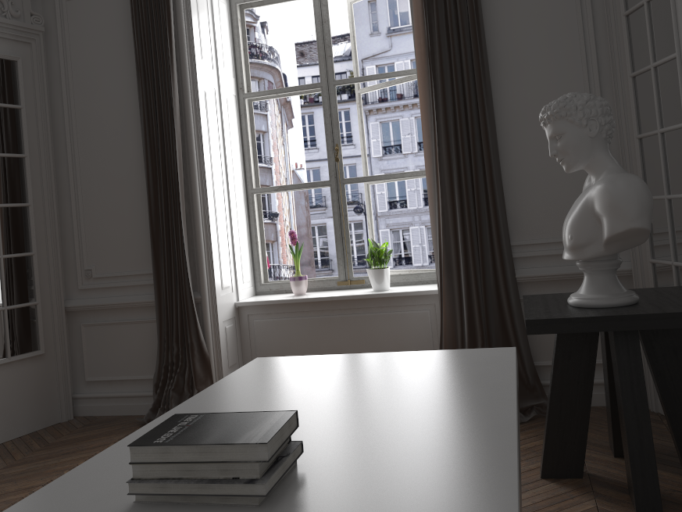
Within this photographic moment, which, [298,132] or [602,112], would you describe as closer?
[602,112]

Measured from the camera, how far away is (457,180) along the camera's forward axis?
162 inches

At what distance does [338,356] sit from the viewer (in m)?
2.38

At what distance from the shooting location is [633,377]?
278cm

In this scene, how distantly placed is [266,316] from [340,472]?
369cm

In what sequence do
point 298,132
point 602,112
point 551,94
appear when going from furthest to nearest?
1. point 298,132
2. point 551,94
3. point 602,112

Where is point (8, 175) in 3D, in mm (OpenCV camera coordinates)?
(-2203, -533, 4518)

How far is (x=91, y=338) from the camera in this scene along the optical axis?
4.90 meters

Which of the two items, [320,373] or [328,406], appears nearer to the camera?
[328,406]

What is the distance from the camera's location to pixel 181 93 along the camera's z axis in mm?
4600

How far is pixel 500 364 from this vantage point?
205cm

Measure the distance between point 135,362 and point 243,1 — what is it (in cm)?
278

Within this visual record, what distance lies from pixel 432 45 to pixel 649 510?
270cm

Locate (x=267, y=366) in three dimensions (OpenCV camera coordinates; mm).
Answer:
(-243, 365, 2320)

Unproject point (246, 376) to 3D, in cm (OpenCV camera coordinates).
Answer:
(-30, 38, 221)

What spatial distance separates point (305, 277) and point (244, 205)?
75cm

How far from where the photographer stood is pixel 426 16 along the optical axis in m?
4.05

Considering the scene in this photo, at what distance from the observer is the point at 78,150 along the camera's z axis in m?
4.84

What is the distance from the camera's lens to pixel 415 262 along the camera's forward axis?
25.9 ft

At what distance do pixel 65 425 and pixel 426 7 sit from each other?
3.61 metres

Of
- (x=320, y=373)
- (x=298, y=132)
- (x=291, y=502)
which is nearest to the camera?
(x=291, y=502)

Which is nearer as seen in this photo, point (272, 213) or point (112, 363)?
point (112, 363)

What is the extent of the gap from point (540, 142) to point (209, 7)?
8.31 feet
